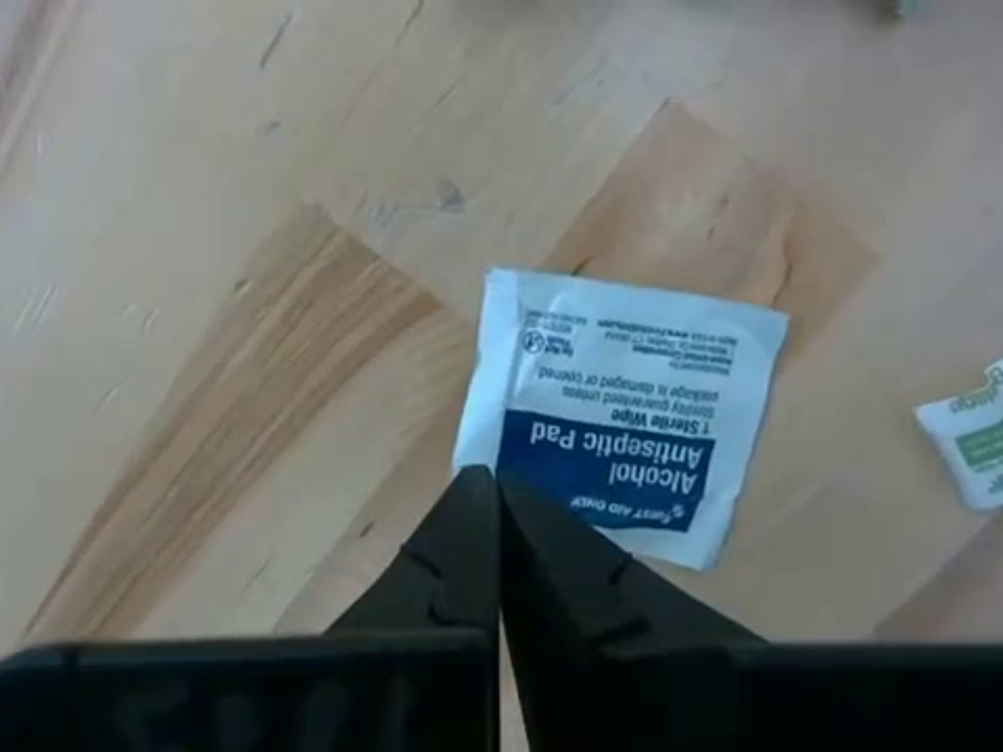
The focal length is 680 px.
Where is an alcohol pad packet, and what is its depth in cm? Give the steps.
Pixel: (621, 410)
Opposite edges: (468, 386), (754, 444)
Size in the image = √((754 − 468)² + (444 − 386)²) = 292 px
True size ≈ 5.1 cm
Distance from the camera = focal length × true size / size in the image = 680 × 5.1 / 292 = 11.9 cm
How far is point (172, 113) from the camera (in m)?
0.12
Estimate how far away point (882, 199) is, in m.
0.11
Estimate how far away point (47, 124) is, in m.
0.12
